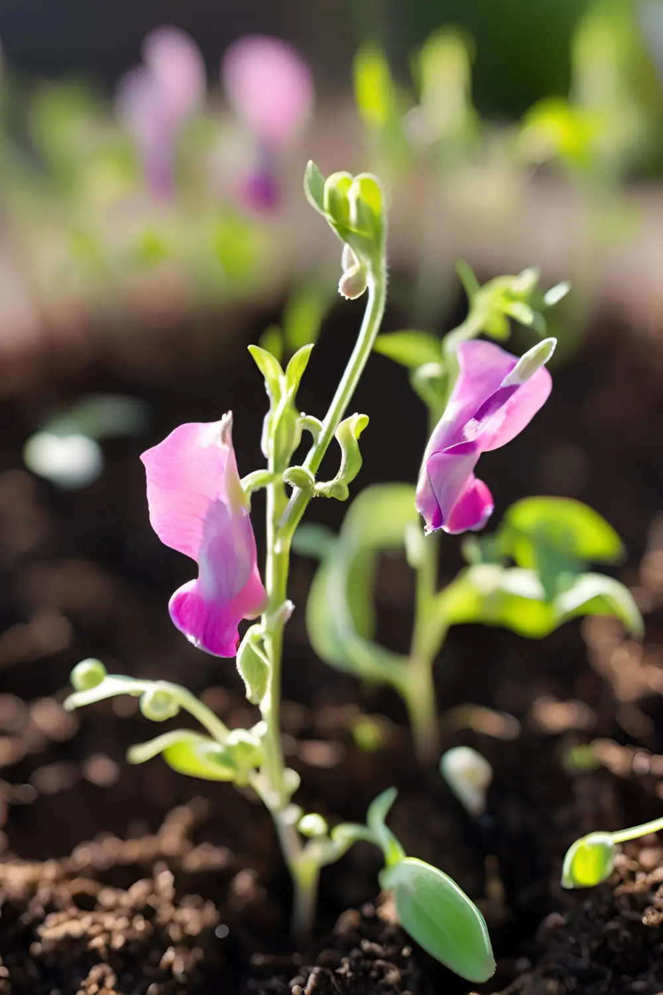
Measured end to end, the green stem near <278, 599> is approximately 0.103 m.
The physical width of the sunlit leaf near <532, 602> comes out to 0.012 m.
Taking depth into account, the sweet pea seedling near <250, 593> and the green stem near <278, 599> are 0.012 m apart.
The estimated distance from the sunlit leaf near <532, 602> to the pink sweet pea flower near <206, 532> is 0.078 m.
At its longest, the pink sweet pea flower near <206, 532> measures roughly 0.034 m.
